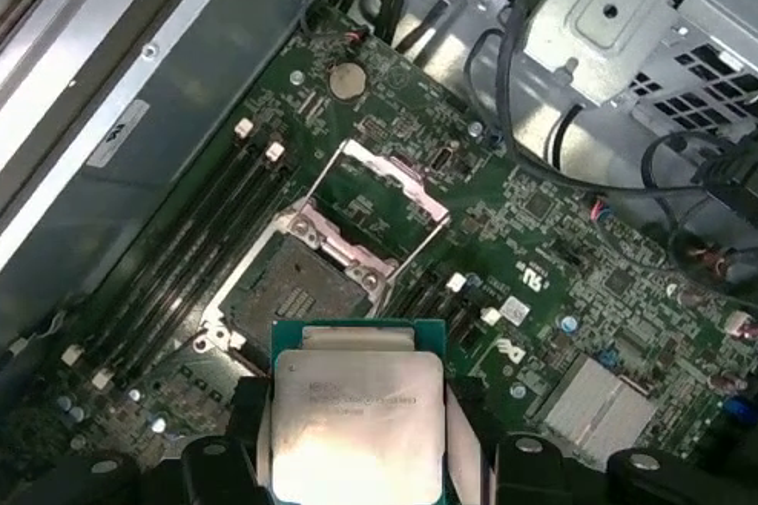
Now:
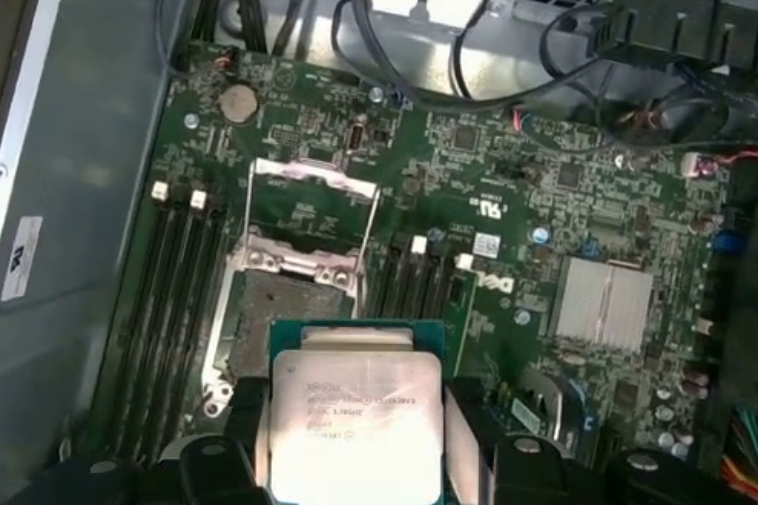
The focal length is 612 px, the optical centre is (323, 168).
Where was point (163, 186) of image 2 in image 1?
[248, 125]
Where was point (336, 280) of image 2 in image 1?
[365, 280]
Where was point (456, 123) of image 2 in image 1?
[536, 187]
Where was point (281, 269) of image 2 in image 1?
[319, 247]
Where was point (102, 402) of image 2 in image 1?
[104, 293]
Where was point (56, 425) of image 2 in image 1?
[60, 295]
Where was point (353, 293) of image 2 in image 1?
[374, 299]
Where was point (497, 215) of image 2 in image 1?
[537, 288]
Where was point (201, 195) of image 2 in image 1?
[279, 149]
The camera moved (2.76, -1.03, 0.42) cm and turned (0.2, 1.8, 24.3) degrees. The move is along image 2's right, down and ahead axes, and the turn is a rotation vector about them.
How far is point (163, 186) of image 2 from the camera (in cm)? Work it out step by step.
Match in image 1: (248, 125)
Lens distortion: small
Without the rotation = (248, 125) rotated by (-0.2, -1.8, -24.3) degrees = (218, 166)
Disparity in x = 218 - 163 = 55 px
Pixels from centre = 218 - 323 = -105 px
Depth = (focal length × move right - pixels from centre × move ahead) / disparity = (612 × 2.76 - (-105) × 0.42) / 55 = (1689.12 - (-44.1)) / 55 = 1733.22 / 55 = 31.5 cm
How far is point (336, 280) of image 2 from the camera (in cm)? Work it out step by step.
Match in image 1: (365, 280)
Lens distortion: small
Without the rotation = (365, 280) rotated by (-0.2, -1.8, -24.3) degrees = (389, 259)
Disparity in x = 389 - 336 = 53 px
Pixels from centre = 389 - 323 = 66 px
Depth = (focal length × move right - pixels from centre × move ahead) / disparity = (612 × 2.76 - 66 × 0.42) / 53 = (1689.12 - 27.72) / 53 = 1661.4 / 53 = 31.3 cm
